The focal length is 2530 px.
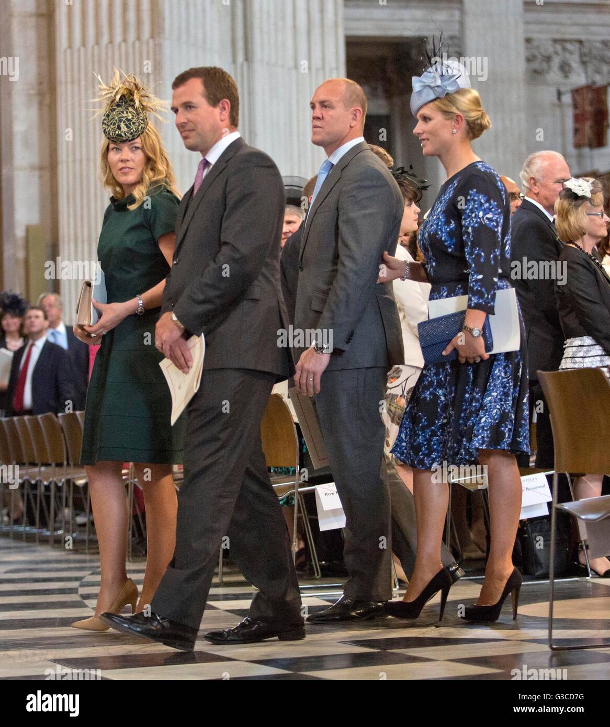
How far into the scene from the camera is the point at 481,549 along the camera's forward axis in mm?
12992

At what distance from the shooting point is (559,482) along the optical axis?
12.6m

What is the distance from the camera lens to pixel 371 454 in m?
8.27

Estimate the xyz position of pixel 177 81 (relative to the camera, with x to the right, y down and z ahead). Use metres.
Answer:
(-0.39, -0.86, 7.74)

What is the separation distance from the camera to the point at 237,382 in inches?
288

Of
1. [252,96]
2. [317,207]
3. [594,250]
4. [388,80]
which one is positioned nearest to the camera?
[317,207]

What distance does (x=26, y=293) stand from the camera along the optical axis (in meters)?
26.0

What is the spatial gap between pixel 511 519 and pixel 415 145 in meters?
28.9

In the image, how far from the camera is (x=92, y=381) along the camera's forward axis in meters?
8.52

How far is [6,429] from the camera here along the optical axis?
19.1m

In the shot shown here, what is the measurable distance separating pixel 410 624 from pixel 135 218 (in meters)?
1.62

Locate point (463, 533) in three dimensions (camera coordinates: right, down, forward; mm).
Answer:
(805, 861, 12836)

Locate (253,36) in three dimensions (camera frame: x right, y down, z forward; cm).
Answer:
(-45, -288, 2223)

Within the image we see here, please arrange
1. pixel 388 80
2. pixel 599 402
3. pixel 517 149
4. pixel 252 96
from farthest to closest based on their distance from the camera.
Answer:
pixel 388 80, pixel 517 149, pixel 252 96, pixel 599 402

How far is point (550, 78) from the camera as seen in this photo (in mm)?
35656

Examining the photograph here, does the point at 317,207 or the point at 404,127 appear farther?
the point at 404,127

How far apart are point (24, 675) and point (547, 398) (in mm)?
2028

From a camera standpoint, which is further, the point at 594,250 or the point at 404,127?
the point at 404,127

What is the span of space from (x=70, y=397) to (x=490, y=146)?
12.1 metres

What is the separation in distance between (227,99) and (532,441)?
4.50 m

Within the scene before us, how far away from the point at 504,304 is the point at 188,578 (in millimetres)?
1690

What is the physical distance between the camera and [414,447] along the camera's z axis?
325 inches
